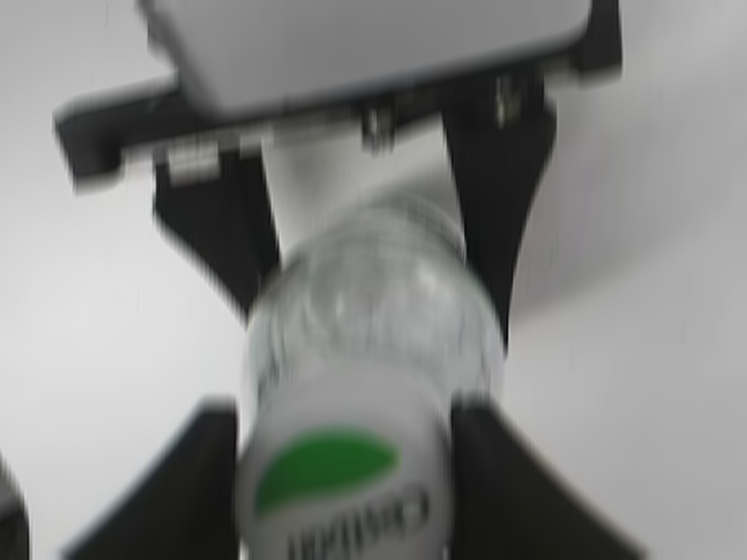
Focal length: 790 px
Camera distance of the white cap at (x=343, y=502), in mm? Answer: 100
